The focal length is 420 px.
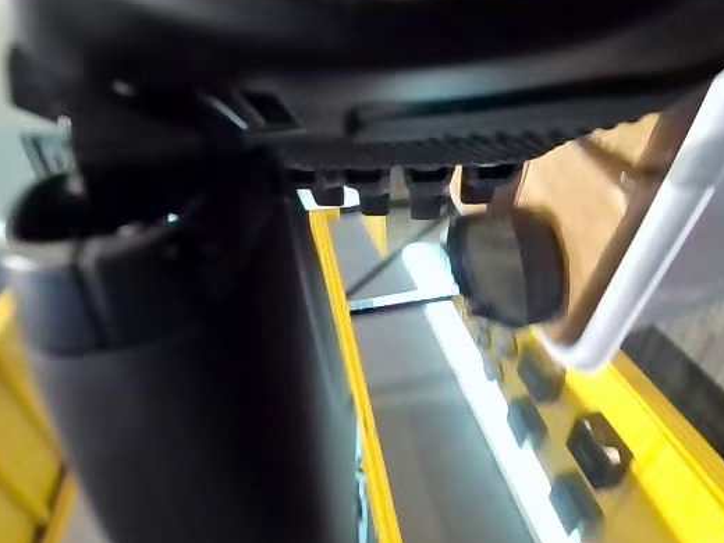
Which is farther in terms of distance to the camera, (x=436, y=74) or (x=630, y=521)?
(x=630, y=521)

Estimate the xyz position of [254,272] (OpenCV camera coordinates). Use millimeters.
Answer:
(-16, 0, 63)

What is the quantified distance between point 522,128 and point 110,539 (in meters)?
0.091

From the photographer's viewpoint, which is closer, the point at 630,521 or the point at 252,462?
the point at 252,462

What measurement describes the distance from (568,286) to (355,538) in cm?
40.1

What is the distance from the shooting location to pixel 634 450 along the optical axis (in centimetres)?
82.0

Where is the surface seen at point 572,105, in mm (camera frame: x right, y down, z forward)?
(31, -25, 62)

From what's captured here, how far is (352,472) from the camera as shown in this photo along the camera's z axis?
8.8cm

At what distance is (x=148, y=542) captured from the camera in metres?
0.063

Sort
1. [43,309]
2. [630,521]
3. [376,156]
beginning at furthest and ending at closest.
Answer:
[630,521]
[376,156]
[43,309]

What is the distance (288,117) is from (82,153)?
32 millimetres

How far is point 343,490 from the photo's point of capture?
82 mm

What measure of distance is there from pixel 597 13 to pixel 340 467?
0.082 meters

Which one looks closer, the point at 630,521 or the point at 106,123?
the point at 106,123

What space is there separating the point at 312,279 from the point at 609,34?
57 mm

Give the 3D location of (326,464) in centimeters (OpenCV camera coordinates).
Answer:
(-0.6, 3.4, 7.6)

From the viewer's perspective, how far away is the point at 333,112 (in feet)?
0.216

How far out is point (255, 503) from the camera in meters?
0.063

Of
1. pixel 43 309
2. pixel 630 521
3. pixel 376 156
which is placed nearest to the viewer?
pixel 43 309

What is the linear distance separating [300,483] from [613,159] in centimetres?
36.8

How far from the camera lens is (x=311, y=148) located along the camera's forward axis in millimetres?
78

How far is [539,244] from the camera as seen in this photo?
429mm

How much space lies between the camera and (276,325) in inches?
2.62
